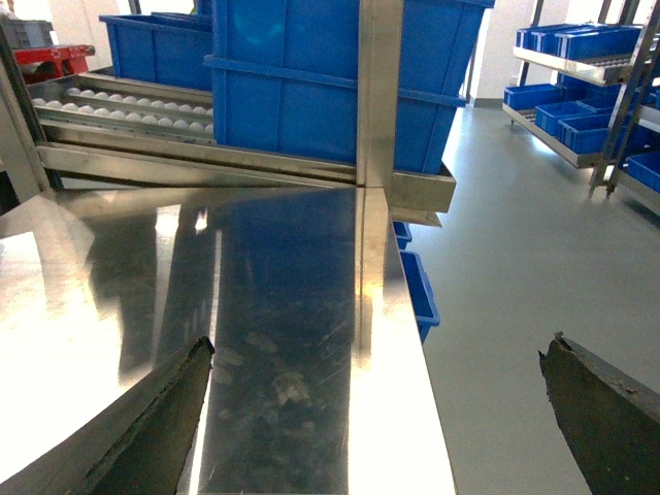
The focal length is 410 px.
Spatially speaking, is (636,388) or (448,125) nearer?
(636,388)

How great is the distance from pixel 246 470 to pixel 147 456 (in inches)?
9.60

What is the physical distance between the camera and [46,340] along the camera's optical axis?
0.408 meters

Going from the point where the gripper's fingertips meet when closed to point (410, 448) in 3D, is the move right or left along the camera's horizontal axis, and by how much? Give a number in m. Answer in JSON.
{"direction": "right", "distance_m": 0.046}

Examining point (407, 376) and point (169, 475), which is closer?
point (169, 475)

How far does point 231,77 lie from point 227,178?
184 mm

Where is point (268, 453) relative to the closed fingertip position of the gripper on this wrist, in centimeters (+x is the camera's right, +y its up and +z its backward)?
(-5.9, -12.2, -20.2)

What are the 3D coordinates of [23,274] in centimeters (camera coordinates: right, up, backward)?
(-39.1, -2.2, -51.2)

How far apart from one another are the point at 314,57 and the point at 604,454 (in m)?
0.769

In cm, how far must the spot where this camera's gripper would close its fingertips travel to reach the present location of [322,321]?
33.8

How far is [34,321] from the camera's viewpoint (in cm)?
43.3

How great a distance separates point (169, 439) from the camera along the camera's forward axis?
8.5 cm

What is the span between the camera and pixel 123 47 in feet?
3.760

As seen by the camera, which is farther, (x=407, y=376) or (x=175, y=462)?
(x=407, y=376)

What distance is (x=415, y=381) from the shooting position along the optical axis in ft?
1.193

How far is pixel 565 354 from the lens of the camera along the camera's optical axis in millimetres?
89

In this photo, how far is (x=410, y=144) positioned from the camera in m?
0.803

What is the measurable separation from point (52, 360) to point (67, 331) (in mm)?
41

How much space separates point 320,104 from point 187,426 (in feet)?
2.480

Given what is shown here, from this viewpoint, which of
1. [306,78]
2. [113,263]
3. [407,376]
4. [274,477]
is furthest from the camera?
[306,78]

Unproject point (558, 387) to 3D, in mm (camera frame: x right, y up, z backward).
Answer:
(50, -29, -93)

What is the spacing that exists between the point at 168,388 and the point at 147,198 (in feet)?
2.369

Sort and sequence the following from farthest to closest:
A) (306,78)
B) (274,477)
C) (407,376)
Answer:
1. (306,78)
2. (407,376)
3. (274,477)

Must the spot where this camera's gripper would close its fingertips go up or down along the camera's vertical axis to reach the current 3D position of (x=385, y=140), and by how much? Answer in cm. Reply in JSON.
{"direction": "up", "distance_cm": 22.3}

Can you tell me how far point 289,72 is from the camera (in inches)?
29.13

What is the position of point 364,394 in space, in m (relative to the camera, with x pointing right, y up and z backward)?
(0.023, -0.117, -0.351)

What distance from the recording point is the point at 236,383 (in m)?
0.362
